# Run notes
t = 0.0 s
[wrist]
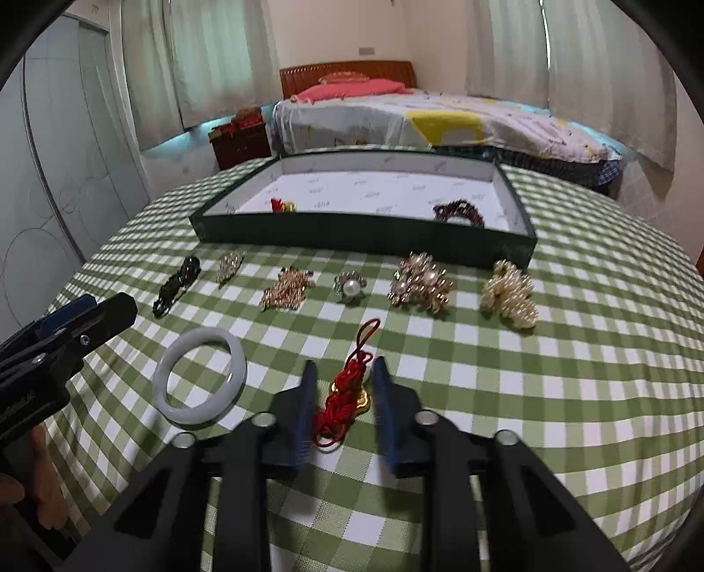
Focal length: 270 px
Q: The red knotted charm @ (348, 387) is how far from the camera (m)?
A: 0.118 m
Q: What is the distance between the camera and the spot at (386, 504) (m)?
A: 0.090 m
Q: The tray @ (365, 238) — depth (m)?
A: 0.204 m
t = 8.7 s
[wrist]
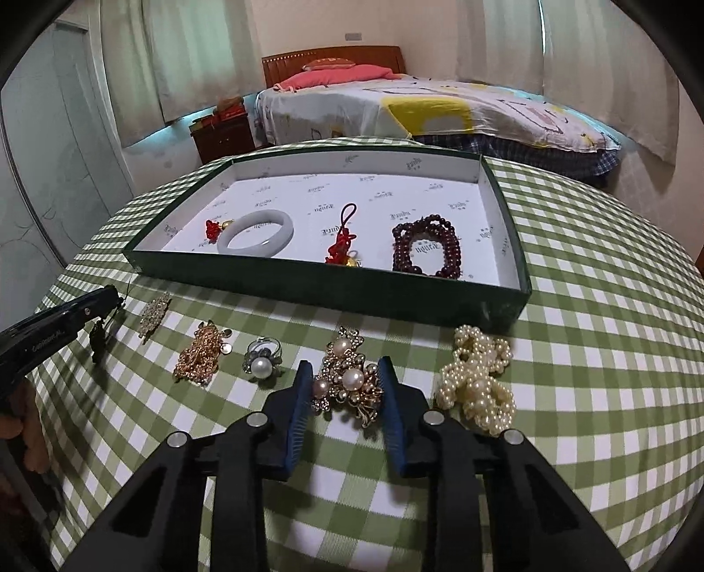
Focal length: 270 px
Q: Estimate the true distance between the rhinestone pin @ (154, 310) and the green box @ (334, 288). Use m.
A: 0.147 m
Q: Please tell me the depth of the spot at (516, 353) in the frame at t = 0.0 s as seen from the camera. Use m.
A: 0.132 m
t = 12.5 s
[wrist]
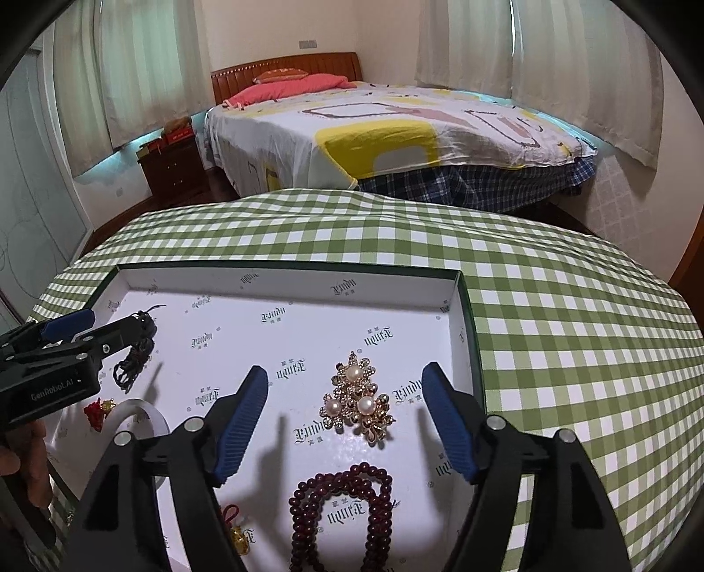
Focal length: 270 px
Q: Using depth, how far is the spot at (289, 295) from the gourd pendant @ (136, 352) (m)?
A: 0.137 m
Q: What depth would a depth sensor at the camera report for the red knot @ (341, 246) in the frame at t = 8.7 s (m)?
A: 0.173 m
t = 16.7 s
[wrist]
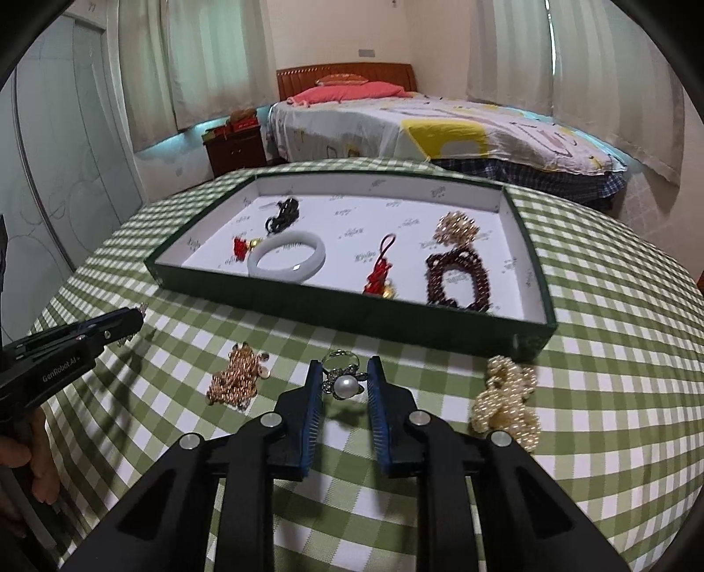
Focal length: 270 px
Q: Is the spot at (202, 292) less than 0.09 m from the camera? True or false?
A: false
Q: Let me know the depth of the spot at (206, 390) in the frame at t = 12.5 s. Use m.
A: 0.154 m
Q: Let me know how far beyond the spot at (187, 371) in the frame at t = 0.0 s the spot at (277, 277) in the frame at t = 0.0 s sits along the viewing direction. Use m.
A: 0.055 m
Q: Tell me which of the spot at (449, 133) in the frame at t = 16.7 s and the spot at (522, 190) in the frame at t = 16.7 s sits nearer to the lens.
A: the spot at (522, 190) in the frame at t = 16.7 s
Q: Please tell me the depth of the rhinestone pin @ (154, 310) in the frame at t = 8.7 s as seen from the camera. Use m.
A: 0.174 m
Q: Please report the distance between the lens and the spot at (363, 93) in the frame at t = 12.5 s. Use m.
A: 0.928 m
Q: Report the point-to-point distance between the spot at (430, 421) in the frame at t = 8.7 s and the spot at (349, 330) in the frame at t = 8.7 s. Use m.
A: 0.077 m
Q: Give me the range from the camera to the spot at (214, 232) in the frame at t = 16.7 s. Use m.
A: 0.294 m
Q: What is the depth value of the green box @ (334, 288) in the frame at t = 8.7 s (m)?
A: 0.146 m
